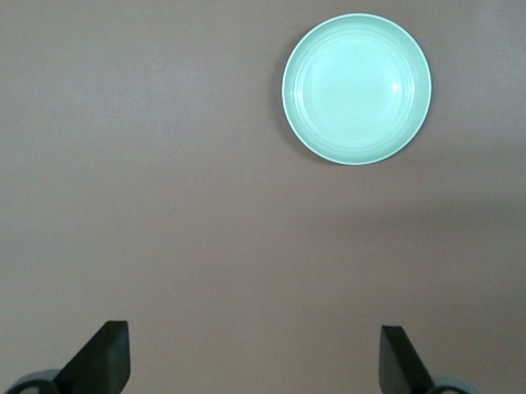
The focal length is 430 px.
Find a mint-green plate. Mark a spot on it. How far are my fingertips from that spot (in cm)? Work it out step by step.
Where the fingertips would meet: at (255, 346), depth ≈ 16.4 cm
Mint-green plate: at (358, 86), depth ≈ 58.8 cm
Forward = object depth - fingertip depth = 58.8 - 16.4 = 42.4 cm
Right of the fingertips ≈ 11.6 cm
Down from the fingertips ≈ -19.8 cm
Distance = sqrt(forward^2 + right^2 + down^2) = sqrt(42.4^2 + 11.6^2 + (-19.8)^2) = 48.2 cm
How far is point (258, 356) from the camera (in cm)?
65.8
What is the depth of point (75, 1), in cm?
58.5
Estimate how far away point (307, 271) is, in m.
0.636
